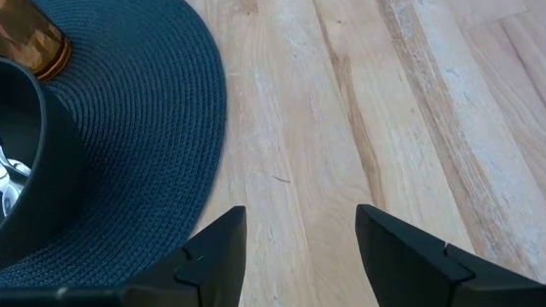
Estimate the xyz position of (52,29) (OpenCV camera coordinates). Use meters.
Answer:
(-0.198, -0.111, 0.282)

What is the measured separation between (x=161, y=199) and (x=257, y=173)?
0.07 m

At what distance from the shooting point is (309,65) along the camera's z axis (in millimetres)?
241

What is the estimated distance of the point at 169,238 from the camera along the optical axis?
0.21 meters

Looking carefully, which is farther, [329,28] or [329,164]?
[329,28]

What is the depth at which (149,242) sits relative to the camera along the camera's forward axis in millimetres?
217

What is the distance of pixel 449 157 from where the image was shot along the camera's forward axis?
7.76 inches

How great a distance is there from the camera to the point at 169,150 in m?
0.24

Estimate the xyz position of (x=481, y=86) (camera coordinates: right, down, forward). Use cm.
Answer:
(13.7, -4.4, 20.9)

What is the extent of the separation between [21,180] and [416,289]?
0.26m

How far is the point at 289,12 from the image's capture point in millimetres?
264

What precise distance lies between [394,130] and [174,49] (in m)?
0.19

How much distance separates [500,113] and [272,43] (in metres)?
0.17

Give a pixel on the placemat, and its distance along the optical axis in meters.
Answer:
(150,128), 0.249 meters

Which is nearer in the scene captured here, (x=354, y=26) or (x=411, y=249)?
(x=411, y=249)

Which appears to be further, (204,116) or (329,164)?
(204,116)

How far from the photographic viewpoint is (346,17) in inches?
9.85

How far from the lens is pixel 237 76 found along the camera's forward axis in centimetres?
25.2
